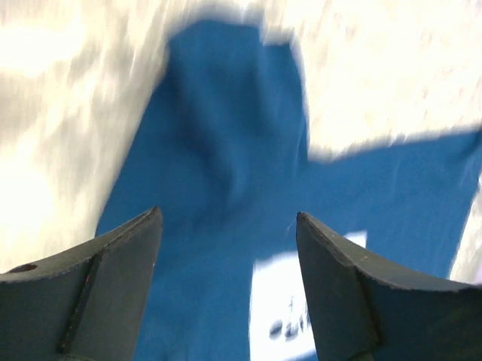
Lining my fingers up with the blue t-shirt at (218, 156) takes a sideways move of 0.014 metres left.
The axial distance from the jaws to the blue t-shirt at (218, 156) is 0.098 metres.
